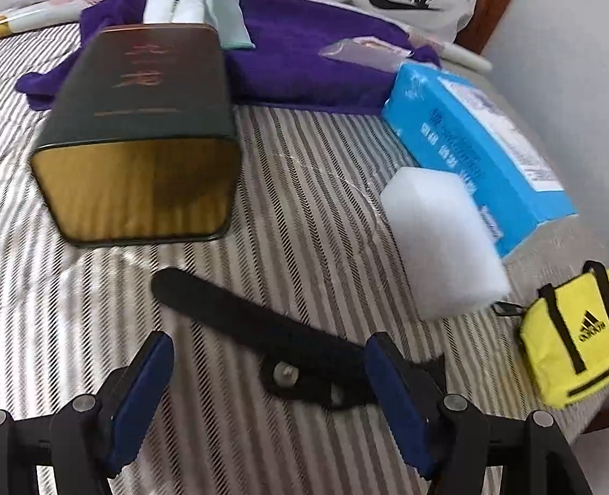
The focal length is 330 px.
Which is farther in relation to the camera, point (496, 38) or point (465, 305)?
point (496, 38)

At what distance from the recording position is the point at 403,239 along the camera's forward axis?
0.17 meters

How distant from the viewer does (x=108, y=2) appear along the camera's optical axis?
0.749 feet

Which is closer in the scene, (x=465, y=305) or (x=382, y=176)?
(x=465, y=305)

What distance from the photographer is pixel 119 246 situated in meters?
0.13

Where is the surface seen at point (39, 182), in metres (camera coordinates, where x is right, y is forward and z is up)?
(-0.095, 0.090, 0.025)

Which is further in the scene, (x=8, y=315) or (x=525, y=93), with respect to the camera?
(x=525, y=93)

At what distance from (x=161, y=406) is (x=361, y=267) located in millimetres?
114

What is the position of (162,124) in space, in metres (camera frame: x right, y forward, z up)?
(-0.046, 0.097, 0.042)

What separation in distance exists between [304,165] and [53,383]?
0.580 ft

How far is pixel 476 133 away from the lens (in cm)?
18.0

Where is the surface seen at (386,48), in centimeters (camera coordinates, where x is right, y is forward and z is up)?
(9.1, 29.6, 20.9)

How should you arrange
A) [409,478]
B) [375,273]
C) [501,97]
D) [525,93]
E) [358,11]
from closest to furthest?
[409,478], [375,273], [358,11], [501,97], [525,93]

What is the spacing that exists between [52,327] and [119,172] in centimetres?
7.3

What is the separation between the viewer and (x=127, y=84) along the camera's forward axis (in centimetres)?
10.5

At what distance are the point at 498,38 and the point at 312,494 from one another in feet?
2.80

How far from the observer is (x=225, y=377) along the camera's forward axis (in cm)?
12.0

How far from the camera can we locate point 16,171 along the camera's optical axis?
13.6cm

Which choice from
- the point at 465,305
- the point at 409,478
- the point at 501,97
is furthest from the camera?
the point at 501,97

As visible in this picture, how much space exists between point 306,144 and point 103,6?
0.756 ft

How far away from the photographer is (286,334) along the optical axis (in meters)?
0.13

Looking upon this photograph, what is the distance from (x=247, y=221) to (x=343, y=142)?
0.10 metres

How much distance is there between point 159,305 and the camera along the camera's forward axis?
12.6 cm
